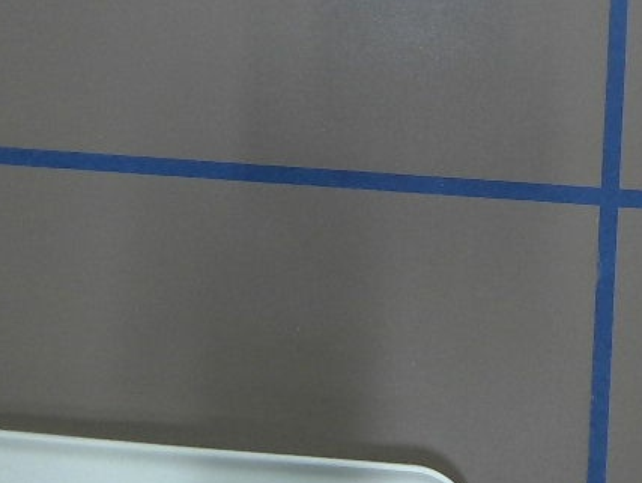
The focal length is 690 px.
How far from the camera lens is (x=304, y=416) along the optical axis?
388 millimetres

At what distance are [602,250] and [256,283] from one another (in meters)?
0.194

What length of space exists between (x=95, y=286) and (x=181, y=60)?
13.7cm

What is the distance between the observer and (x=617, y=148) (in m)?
0.377

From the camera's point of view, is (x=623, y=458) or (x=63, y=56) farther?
(x=63, y=56)

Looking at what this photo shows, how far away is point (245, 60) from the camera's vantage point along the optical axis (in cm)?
39.9

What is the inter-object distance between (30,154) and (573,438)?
1.127 feet

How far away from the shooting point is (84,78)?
40.8cm

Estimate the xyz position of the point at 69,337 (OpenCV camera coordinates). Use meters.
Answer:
(-0.140, 0.054, 0.402)

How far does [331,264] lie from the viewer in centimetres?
39.0

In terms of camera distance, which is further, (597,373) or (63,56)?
(63,56)

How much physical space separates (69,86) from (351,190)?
173mm

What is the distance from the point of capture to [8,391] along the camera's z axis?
404 mm

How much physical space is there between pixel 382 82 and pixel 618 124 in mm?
135

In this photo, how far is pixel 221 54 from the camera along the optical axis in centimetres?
40.1

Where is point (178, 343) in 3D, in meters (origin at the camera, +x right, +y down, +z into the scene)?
(-0.079, 0.057, 0.396)

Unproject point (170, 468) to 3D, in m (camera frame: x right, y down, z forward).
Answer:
(-0.081, 0.123, 0.390)

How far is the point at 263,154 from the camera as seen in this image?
39.6cm

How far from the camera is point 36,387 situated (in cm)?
40.2

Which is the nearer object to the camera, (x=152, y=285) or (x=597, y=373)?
(x=597, y=373)

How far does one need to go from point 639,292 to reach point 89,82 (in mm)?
333
